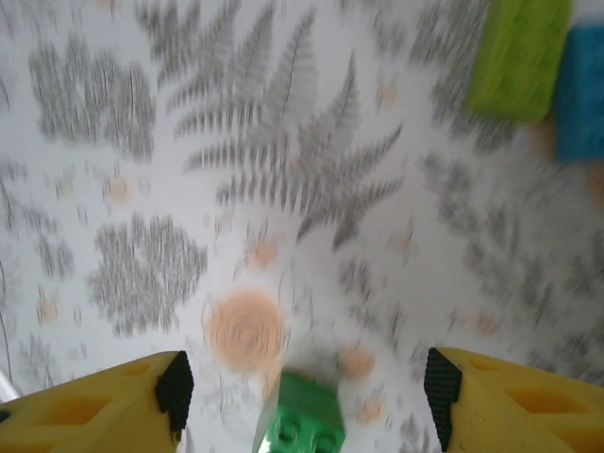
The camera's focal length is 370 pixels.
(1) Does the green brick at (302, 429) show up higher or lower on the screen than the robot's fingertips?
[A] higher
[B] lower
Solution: [B]
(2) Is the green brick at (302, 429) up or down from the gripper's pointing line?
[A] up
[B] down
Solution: [B]
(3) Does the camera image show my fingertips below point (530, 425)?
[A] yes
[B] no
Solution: [B]
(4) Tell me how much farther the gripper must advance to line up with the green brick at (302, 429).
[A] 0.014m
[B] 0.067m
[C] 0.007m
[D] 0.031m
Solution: [D]
